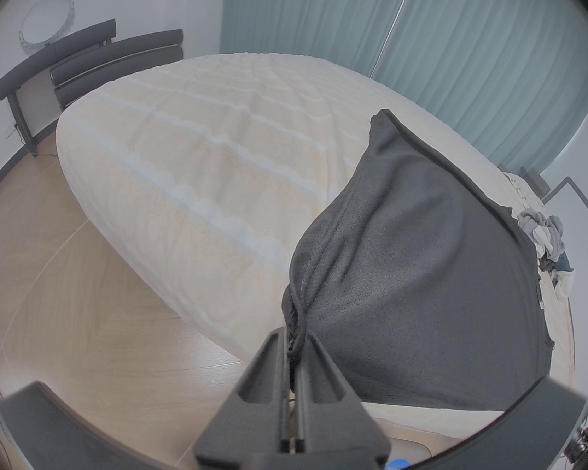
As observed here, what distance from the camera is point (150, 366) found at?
33.0 centimetres

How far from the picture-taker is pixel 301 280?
11.0 cm

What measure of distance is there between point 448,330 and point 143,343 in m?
0.62

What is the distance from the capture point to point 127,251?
141mm

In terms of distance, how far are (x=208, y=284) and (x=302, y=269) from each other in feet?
0.21

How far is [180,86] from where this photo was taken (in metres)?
0.24

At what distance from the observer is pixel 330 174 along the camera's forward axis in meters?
0.18

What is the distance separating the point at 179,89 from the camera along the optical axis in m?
0.23

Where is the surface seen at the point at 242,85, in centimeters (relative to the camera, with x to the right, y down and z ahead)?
(-9.7, -28.5, 28.4)

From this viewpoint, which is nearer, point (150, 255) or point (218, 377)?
point (150, 255)

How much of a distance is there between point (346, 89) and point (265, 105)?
0.35m

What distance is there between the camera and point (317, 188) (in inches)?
6.60

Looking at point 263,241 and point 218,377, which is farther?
point 218,377

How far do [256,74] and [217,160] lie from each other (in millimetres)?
368

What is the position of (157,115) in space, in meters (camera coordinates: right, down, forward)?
(-0.179, -0.159, 0.180)

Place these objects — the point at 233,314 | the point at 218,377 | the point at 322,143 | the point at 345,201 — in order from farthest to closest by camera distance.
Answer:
the point at 218,377, the point at 322,143, the point at 345,201, the point at 233,314

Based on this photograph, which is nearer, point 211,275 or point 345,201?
point 211,275

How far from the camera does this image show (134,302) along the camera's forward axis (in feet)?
1.32

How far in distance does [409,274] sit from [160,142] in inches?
10.47

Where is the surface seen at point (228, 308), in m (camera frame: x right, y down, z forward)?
(-0.043, 0.048, 0.111)

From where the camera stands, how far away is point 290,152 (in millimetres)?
189

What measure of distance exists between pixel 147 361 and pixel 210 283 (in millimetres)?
494

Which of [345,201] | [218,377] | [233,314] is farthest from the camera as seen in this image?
[218,377]
